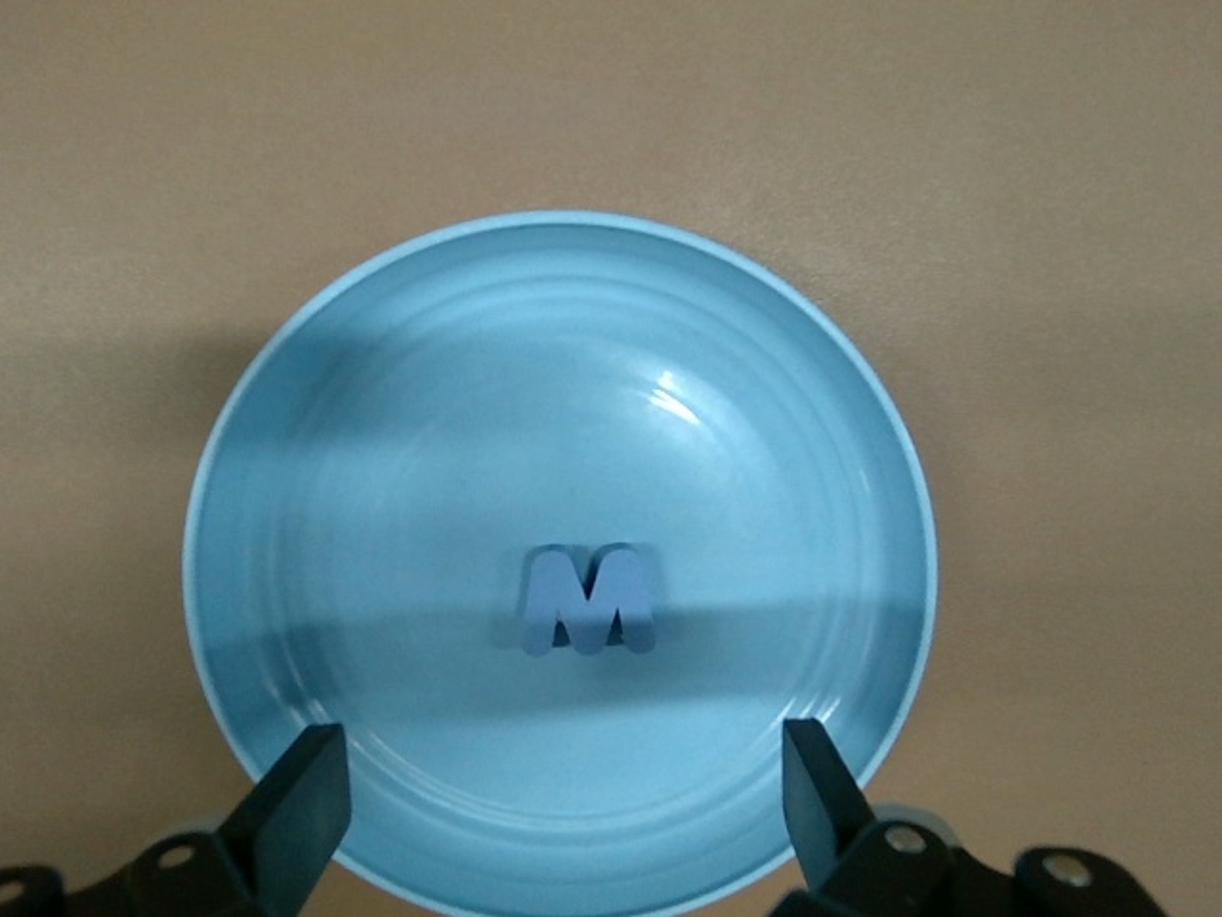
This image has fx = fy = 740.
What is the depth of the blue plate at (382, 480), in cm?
19.3
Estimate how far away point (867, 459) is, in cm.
20.1
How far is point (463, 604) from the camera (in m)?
0.21
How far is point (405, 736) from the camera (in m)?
0.22
